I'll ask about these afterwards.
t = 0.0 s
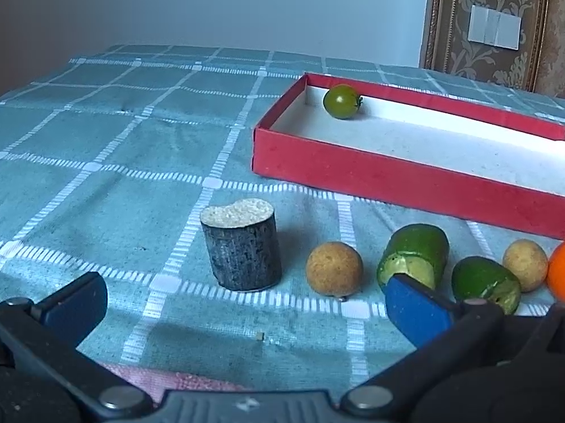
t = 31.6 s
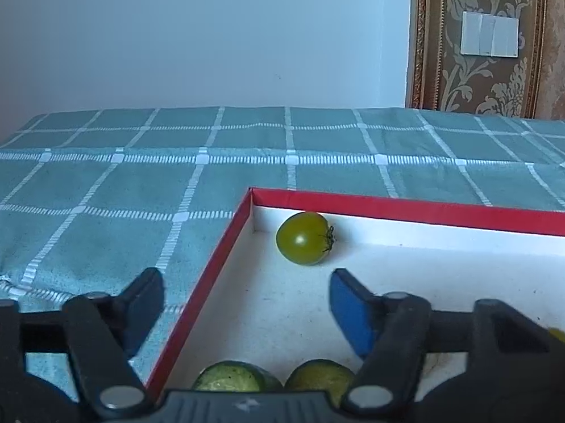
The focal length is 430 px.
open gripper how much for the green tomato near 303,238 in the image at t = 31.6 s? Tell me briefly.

Somewhere near 37 mm.

